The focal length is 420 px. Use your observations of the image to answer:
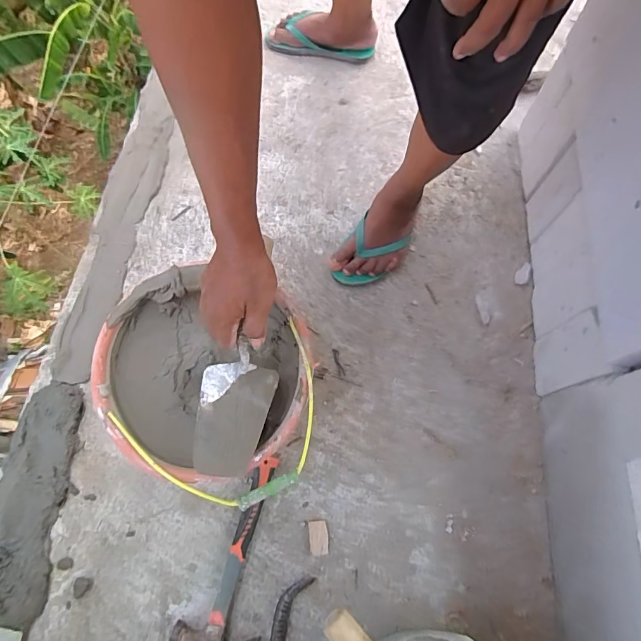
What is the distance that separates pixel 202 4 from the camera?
1.042 ft

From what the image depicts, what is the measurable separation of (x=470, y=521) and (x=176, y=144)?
91.9 centimetres

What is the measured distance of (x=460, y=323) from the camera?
770 millimetres

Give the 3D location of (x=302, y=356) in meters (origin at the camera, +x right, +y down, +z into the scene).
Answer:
(-0.023, 0.047, 0.546)

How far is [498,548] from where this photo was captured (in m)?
0.65

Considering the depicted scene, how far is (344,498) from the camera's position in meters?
0.67

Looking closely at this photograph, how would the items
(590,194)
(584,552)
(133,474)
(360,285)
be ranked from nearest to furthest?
(584,552)
(590,194)
(133,474)
(360,285)

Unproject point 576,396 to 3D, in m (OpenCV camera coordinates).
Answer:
(0.373, 0.110, 0.617)

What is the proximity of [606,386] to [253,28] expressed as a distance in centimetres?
57.8

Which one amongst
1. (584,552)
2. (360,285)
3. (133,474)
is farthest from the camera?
(360,285)

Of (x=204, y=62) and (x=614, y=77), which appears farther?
(x=614, y=77)

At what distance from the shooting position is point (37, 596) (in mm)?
619

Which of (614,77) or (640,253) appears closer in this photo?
(640,253)

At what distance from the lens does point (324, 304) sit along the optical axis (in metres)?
0.79

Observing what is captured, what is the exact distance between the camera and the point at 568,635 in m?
0.59

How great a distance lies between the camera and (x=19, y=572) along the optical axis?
626mm

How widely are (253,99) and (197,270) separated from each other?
272mm

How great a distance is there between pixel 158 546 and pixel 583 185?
33.61 inches

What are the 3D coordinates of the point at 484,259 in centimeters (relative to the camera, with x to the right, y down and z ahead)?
(32.3, -12.0, 83.1)

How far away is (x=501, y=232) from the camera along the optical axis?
0.85 m

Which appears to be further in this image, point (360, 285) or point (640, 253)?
point (360, 285)

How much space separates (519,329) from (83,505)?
0.79m

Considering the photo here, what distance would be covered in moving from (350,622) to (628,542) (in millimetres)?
332
